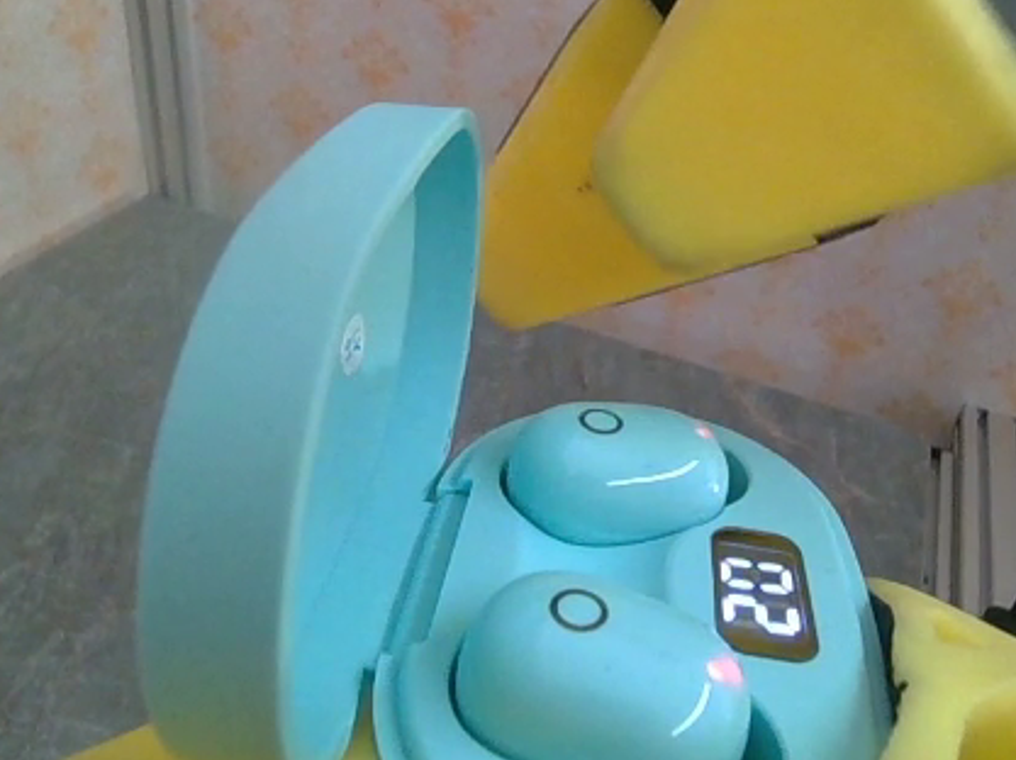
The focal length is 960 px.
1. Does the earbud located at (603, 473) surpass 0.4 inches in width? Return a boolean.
True
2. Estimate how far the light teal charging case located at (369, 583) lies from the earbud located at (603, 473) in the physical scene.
It comes to 0.9 inches.
